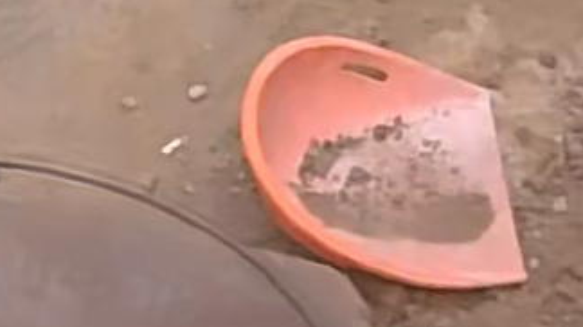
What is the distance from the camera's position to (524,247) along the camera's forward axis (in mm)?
1805

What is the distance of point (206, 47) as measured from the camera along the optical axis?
6.833 ft

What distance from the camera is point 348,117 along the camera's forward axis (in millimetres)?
1919

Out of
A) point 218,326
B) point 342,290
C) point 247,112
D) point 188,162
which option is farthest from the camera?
point 188,162

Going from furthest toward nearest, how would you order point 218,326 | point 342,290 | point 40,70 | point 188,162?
point 40,70 → point 188,162 → point 342,290 → point 218,326

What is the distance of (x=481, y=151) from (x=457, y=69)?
0.654 ft

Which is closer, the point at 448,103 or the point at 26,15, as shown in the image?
the point at 448,103

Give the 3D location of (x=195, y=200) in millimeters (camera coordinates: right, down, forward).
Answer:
(-151, 58, 1884)

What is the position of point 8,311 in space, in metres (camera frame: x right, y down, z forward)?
(-0.207, 0.109, 0.871)

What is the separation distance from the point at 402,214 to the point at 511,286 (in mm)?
207

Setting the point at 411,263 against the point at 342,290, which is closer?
the point at 342,290

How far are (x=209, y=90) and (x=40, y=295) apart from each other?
1.143 m

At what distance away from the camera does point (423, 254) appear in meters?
1.785

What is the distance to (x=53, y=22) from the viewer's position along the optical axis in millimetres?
2173

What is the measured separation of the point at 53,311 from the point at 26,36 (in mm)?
1366

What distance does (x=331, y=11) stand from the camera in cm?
209.2

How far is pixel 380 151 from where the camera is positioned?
190.2 centimetres

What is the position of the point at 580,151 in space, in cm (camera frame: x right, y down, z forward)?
(44.1, -1.9, 187.4)

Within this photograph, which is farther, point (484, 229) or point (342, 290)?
point (484, 229)

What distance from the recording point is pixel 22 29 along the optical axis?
7.098ft

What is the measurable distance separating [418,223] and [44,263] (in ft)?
3.284

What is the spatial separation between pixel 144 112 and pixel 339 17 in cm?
37.9

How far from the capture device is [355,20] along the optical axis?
6.831ft
